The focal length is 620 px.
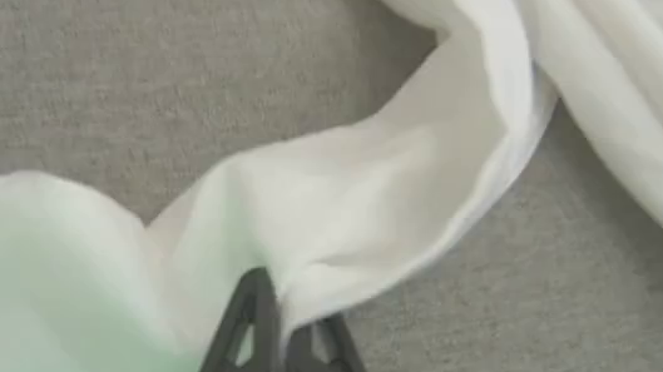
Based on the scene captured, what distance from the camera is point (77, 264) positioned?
0.402 feet

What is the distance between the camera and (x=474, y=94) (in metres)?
0.162

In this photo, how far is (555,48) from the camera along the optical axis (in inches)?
7.96

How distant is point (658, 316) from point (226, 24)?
0.494ft

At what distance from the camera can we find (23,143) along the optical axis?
0.147 m

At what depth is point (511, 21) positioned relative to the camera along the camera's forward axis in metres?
0.180

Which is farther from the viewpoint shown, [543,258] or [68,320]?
[543,258]

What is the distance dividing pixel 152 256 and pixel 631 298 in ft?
0.435

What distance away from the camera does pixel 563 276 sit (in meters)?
0.176

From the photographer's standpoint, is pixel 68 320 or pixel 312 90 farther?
pixel 312 90

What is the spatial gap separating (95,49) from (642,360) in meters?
0.172

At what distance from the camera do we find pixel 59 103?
0.157 m

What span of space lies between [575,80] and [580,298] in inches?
2.69

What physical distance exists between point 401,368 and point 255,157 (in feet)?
0.204

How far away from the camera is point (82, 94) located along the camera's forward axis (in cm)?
16.1

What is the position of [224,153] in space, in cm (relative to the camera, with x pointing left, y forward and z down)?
(2.9, 16.3, -0.9)

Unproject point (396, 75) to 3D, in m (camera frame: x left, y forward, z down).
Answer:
(-0.019, 0.197, -0.034)

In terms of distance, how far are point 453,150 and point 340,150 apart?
0.027 m

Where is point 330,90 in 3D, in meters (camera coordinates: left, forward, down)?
(0.001, 0.186, -0.028)

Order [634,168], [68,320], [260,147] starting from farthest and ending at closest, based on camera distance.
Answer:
[634,168] → [260,147] → [68,320]

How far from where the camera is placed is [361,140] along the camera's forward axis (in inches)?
6.39

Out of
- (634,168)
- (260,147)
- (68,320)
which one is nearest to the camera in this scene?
(68,320)
